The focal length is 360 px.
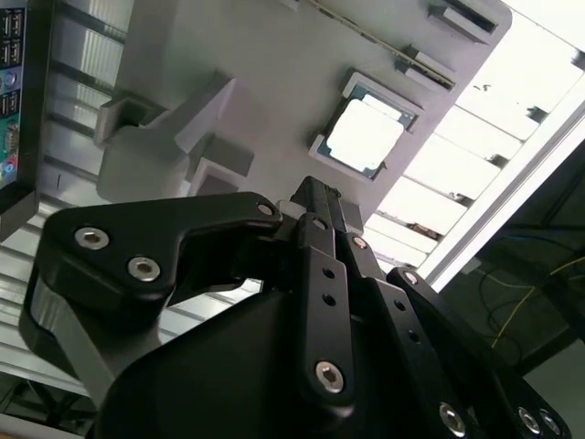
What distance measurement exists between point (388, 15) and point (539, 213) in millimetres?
1214

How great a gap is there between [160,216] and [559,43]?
0.28m

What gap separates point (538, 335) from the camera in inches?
60.34

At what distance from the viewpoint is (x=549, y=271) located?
131.2cm

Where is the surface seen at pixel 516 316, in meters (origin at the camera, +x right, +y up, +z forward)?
(0.928, -0.408, 1.472)

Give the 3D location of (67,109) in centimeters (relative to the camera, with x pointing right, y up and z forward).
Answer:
(-17.0, 8.2, 27.2)

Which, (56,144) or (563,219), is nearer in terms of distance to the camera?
(56,144)

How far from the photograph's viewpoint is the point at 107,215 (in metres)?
0.08

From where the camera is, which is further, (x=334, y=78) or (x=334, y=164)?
(x=334, y=164)

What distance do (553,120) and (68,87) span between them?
0.35 m

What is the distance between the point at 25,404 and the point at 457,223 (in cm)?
248.4

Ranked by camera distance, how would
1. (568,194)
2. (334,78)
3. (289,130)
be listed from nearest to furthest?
(334,78) < (289,130) < (568,194)

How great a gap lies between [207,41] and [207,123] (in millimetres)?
61

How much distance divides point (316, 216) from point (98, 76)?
0.726 ft

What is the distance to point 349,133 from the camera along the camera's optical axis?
25.0cm

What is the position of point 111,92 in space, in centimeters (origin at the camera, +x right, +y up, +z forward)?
(-13.2, 9.2, 26.4)

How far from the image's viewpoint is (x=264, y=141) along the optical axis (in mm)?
271

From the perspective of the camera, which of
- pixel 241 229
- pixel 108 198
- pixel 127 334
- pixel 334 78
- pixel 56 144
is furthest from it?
pixel 56 144

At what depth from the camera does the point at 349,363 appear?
6.8 cm

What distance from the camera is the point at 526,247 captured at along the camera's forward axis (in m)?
1.25

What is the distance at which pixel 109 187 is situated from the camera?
0.14 m

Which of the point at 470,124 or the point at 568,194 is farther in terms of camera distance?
the point at 568,194

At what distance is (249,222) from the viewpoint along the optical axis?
0.10 meters
